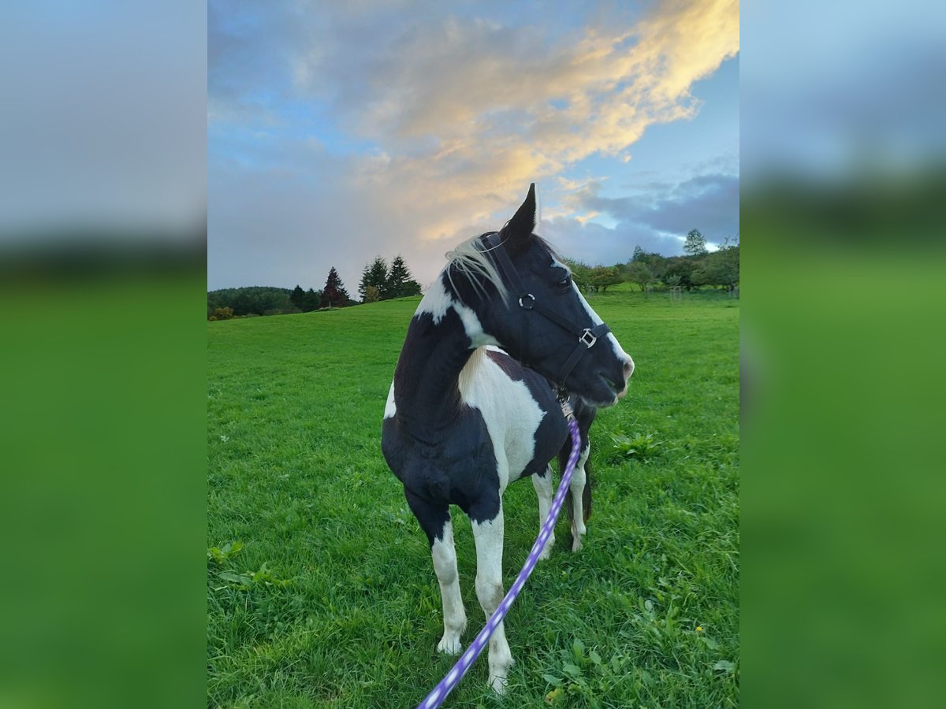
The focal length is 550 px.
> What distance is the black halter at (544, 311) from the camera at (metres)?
1.698 m
